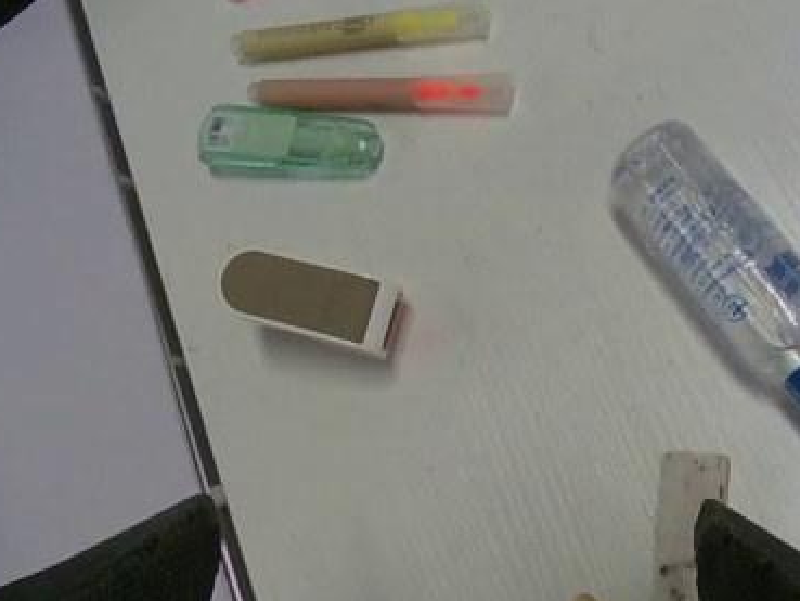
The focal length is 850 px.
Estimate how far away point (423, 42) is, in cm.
34.3
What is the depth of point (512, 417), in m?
0.308
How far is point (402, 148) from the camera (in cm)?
34.1
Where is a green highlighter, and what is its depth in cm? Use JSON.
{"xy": [261, 142], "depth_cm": 35.1}
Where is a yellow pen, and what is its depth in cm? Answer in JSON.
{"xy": [443, 22], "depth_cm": 33.5}
